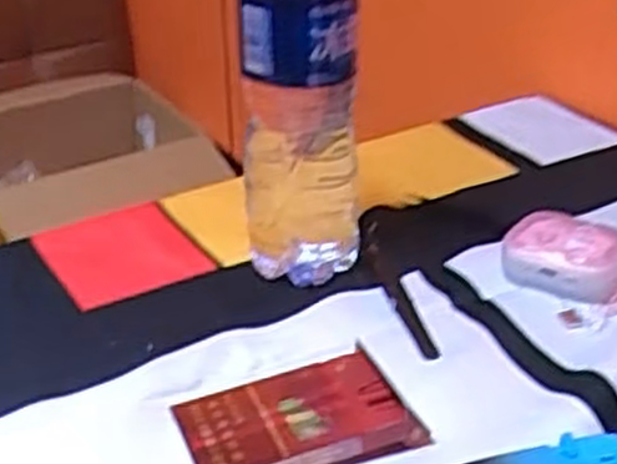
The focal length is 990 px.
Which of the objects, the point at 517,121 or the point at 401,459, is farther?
the point at 517,121

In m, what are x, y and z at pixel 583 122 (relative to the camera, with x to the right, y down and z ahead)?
(0.205, -0.081, 0.751)

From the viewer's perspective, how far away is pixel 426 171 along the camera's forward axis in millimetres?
691

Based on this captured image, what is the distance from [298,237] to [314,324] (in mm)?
58

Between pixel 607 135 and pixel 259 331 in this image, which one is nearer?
pixel 259 331

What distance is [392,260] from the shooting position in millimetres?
580

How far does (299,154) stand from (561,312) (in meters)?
0.17

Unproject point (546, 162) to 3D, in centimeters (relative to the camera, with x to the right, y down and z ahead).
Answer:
(16.8, -4.9, 71.1)

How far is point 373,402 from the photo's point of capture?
447 mm

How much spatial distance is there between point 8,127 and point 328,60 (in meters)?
0.91

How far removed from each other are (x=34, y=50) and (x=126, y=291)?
0.92 meters

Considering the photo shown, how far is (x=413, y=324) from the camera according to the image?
533 millimetres

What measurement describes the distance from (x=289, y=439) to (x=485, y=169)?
1.074 ft

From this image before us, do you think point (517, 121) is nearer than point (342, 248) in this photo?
No

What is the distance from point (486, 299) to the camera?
0.55m

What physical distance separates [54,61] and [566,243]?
1021mm

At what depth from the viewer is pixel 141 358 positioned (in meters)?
0.50

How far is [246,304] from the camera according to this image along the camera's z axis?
21.59 inches

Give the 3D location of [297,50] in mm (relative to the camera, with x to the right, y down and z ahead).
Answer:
(-6, -90, 496)

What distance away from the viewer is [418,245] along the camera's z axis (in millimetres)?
598

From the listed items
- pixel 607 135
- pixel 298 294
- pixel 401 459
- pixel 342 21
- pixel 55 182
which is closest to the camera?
pixel 401 459

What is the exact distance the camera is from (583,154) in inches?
28.37

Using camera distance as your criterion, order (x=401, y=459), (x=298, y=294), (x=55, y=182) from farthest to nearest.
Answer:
(x=55, y=182), (x=298, y=294), (x=401, y=459)
